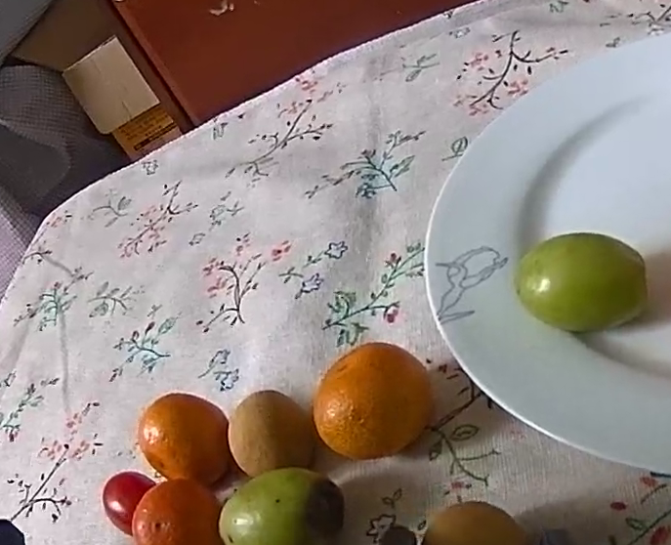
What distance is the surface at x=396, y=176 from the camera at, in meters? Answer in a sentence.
From the viewpoint of this photo, the surface at x=396, y=176 is 0.313 m away.
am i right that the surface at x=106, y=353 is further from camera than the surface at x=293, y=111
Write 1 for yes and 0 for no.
0
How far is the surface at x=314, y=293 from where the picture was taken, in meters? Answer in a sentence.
The estimated depth of the surface at x=314, y=293 from the camera is 0.278 m.
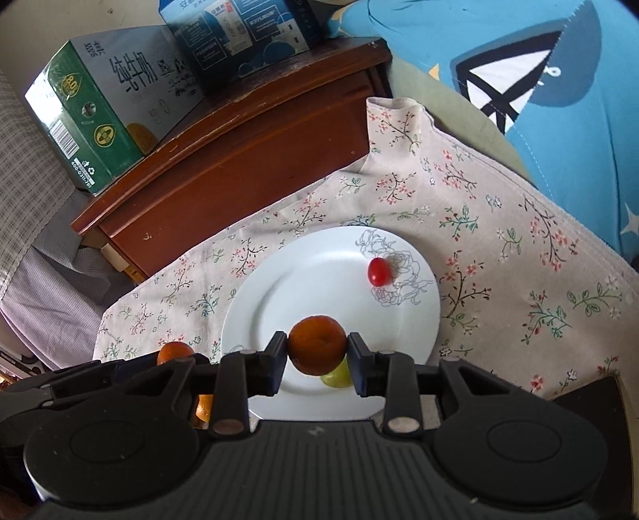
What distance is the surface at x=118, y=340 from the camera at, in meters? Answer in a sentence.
From the viewpoint of this photo, the surface at x=118, y=340 is 0.387 m away.
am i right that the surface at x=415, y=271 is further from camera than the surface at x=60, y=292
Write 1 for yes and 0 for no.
0
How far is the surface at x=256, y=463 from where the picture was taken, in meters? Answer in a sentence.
The estimated depth of the surface at x=256, y=463 from the camera is 0.046 m.
